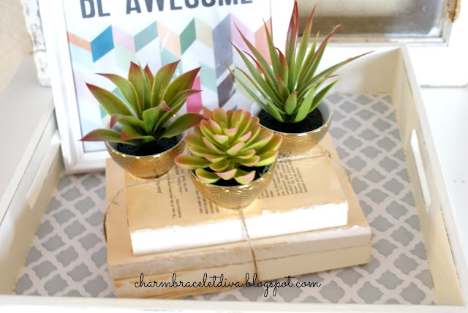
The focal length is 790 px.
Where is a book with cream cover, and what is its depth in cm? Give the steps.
Pixel: (232, 253)
Endpoints: (109, 257), (368, 242)
Size in the image = sqrt((368 - 109)**2 + (257 - 242)**2) = 259 px
True size ~ 21.2 cm
Distance from the camera = focal length * true size / size in the image = 790 * 21.2 / 259 = 64.7 cm
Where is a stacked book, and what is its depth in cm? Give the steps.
Pixel: (216, 236)
Endpoints: (107, 243), (363, 216)
Size in the image = sqrt((363 - 107)**2 + (243 - 216)**2) = 257 px
True size ~ 21.0 cm
Distance from the camera = focal length * true size / size in the image = 790 * 21.0 / 257 = 64.6 cm
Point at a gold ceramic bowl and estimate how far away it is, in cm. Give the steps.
Pixel: (234, 191)
Endpoints: (202, 194), (268, 185)
Size in the image = sqrt((268 - 202)**2 + (194 - 185)**2) = 67 px
True size ~ 5.2 cm
Distance from the camera = focal length * true size / size in the image = 790 * 5.2 / 67 = 61.3 cm
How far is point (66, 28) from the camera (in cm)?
71.5
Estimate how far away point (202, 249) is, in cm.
64.1
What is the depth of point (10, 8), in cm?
84.4
